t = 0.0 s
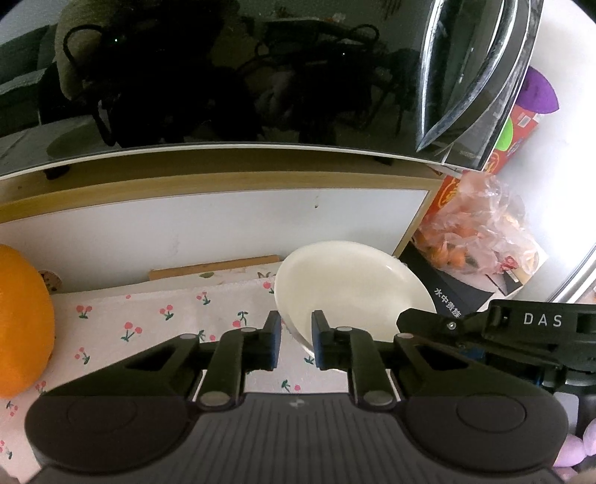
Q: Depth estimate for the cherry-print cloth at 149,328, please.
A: The estimated depth of the cherry-print cloth at 149,328 from the camera is 17.6 cm.
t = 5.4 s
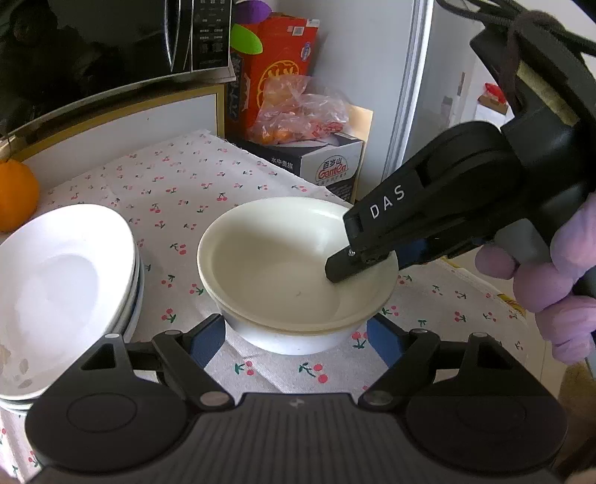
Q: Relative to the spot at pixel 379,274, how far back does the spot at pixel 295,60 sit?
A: In this image, the spot at pixel 295,60 is behind the spot at pixel 379,274 by roughly 48.0 cm.
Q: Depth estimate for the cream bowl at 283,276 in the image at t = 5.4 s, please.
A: The camera sees the cream bowl at 283,276 in the image at t = 5.4 s at a depth of 18.0 cm.
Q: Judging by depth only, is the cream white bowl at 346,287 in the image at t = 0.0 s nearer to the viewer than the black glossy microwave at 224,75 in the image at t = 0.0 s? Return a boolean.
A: false
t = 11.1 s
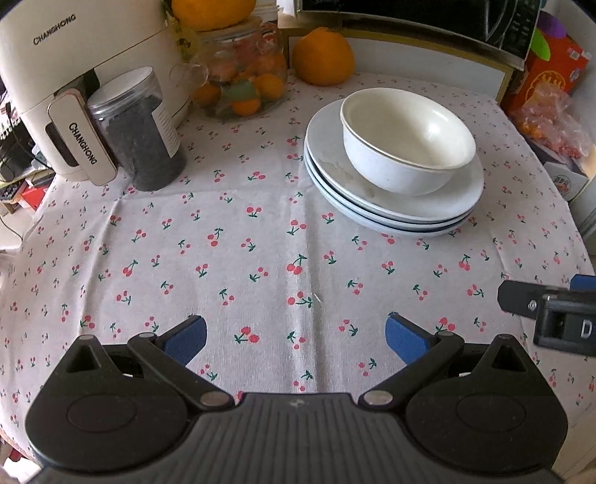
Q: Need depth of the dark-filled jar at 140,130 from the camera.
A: The dark-filled jar at 140,130 lies at roughly 21.3 cm from the camera.
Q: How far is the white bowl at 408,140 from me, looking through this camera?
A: Along the camera's viewing axis, the white bowl at 408,140 is 23.4 cm out.
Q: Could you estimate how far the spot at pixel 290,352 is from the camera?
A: In camera coordinates, the spot at pixel 290,352 has a depth of 18.6 cm.
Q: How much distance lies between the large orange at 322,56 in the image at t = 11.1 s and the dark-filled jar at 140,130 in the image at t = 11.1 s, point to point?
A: The distance of the large orange at 322,56 in the image at t = 11.1 s from the dark-filled jar at 140,130 in the image at t = 11.1 s is about 27.9 cm.
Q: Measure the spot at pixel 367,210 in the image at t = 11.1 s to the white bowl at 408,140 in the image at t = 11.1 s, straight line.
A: From the spot at pixel 367,210 in the image at t = 11.1 s to the white bowl at 408,140 in the image at t = 11.1 s it is 9.7 cm.
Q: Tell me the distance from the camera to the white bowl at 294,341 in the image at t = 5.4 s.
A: The distance from the camera to the white bowl at 294,341 in the image at t = 5.4 s comes out to 11.4 cm.
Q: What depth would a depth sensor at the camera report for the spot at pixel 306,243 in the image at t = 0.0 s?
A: The scene depth at the spot at pixel 306,243 in the image at t = 0.0 s is 27.5 cm.
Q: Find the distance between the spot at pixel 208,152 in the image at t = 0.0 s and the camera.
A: The spot at pixel 208,152 in the image at t = 0.0 s sits 20.0 cm from the camera.
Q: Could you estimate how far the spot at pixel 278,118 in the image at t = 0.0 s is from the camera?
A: Along the camera's viewing axis, the spot at pixel 278,118 in the image at t = 0.0 s is 13.4 cm out.
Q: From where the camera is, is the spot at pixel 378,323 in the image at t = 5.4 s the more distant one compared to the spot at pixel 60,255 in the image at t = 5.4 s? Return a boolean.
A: false
